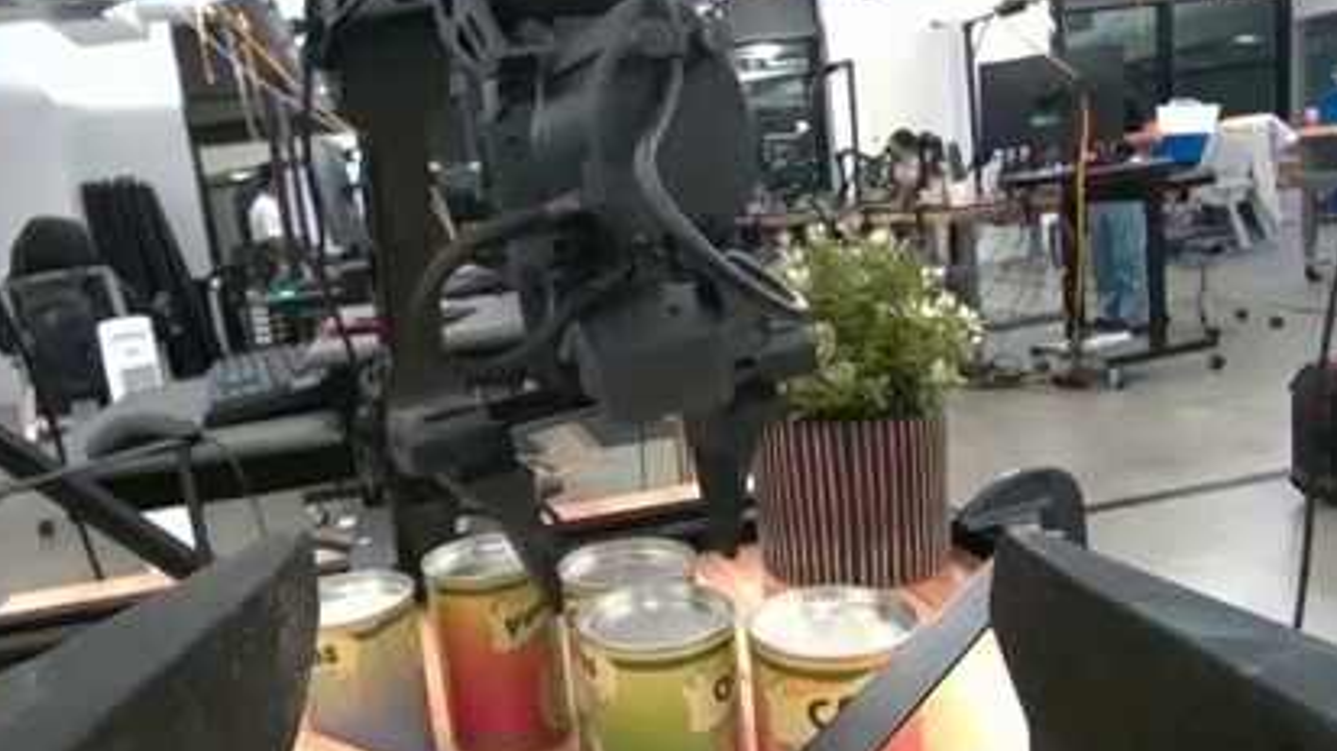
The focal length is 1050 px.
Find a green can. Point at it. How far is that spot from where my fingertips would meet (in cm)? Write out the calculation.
Where the fingertips would meet: pixel (679, 567), depth ≈ 10.9 cm
Green can: pixel (655, 629), depth ≈ 43.4 cm
Ahead = object depth − fingertip depth = 43.4 − 10.9 = 32.5 cm
Right of the fingertips ≈ 2.2 cm
Down from the fingertips ≈ 8.1 cm
Total distance = √(ahead² + right² + down²) = √(32.5² + 2.2² + 8.1²) = 33.6 cm
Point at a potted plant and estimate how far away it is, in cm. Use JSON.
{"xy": [849, 467], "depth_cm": 66.9}
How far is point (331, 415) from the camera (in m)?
1.138
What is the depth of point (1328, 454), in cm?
289.4
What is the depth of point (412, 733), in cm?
51.2
